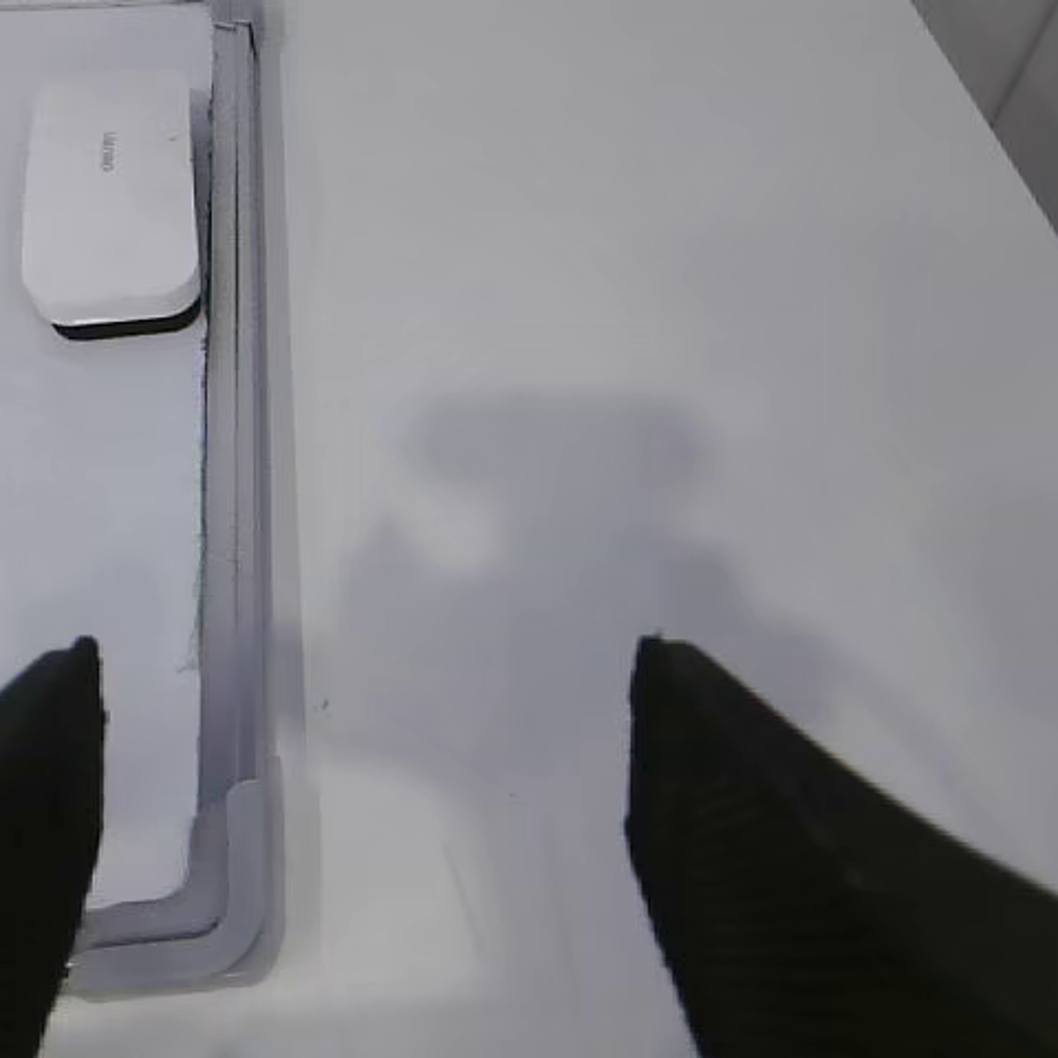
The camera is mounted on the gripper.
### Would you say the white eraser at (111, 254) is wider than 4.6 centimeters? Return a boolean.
true

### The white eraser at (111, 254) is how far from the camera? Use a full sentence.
Looking through the camera, the white eraser at (111, 254) is about 38.7 centimeters away.

